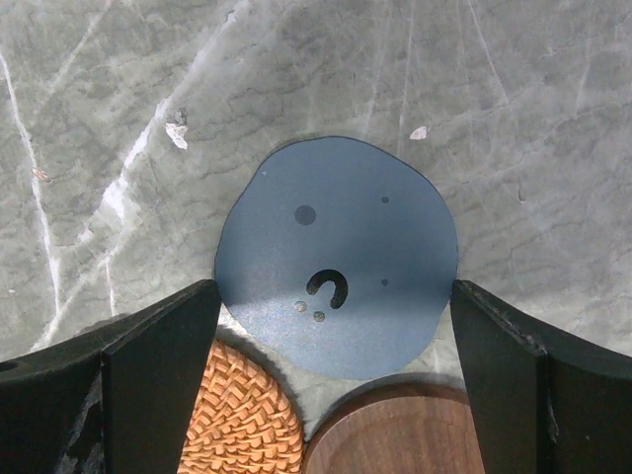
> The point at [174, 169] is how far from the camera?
14 centimetres
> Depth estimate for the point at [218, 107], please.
14 centimetres
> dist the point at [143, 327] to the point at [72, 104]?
8 centimetres
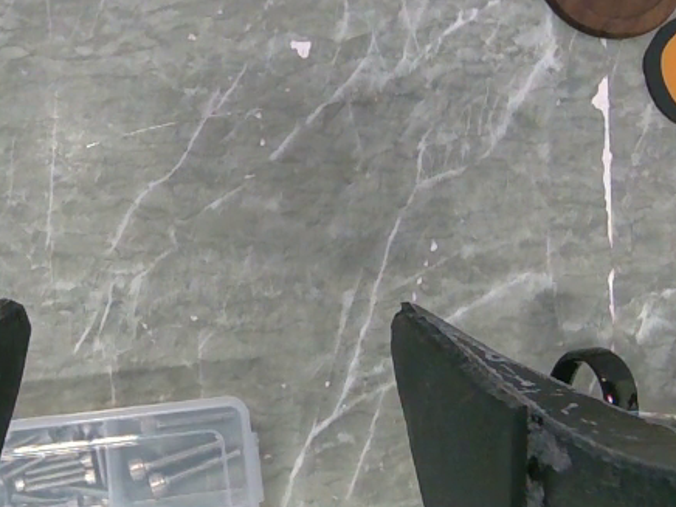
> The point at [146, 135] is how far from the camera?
36 centimetres
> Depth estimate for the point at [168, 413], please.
32 centimetres
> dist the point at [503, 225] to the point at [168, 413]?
21 centimetres
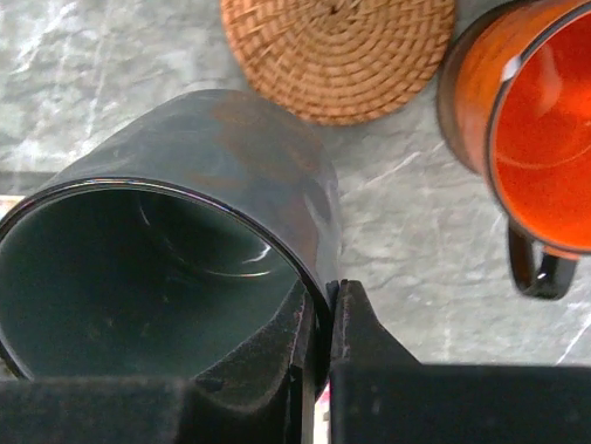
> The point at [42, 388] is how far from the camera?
4 centimetres
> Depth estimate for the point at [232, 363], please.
9 centimetres
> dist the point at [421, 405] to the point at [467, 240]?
26 centimetres
